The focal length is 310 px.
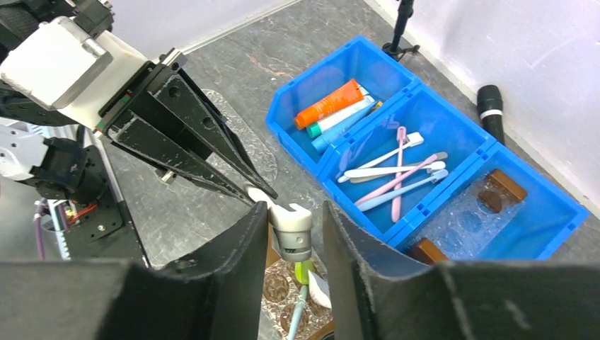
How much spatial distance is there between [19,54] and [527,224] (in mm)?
637

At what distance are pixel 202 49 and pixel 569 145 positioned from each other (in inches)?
30.57

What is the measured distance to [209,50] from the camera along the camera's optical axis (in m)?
0.73

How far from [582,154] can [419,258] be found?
0.36 meters

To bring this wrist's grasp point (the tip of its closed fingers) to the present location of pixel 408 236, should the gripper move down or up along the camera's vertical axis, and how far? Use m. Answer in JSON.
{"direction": "down", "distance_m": 0.078}

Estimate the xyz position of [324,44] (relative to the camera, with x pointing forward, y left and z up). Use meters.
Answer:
(0.719, -0.061, 0.298)

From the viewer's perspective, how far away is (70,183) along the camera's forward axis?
475 mm

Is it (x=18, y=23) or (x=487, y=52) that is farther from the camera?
(x=487, y=52)

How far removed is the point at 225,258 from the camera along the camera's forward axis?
0.08m

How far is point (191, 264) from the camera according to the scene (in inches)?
2.86

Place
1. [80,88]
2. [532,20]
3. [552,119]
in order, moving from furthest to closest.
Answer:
[552,119] > [532,20] > [80,88]

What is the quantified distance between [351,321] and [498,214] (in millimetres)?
506

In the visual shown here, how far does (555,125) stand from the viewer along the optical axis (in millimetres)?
545

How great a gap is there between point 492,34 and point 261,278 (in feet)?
2.18

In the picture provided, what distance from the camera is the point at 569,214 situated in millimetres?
432

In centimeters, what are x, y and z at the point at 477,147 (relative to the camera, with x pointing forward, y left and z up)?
(49.3, -29.1, 3.8)

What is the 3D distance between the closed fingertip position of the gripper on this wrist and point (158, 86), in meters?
0.12

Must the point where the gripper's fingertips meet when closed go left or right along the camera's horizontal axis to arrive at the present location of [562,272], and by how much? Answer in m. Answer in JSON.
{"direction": "right", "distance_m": 0.030}

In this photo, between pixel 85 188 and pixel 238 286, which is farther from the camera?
pixel 85 188

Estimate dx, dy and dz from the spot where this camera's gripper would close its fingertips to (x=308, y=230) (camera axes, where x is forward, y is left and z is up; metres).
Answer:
(-0.017, -0.006, -0.009)

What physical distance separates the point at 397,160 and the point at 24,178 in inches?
23.65

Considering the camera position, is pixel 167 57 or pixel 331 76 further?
pixel 331 76

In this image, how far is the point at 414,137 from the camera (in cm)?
58.5

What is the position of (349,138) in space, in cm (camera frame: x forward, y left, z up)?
(48.4, -8.1, 5.1)

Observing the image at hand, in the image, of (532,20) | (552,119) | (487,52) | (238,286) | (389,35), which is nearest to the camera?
(238,286)

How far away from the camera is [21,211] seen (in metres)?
0.58

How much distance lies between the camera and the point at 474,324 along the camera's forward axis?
3.0cm
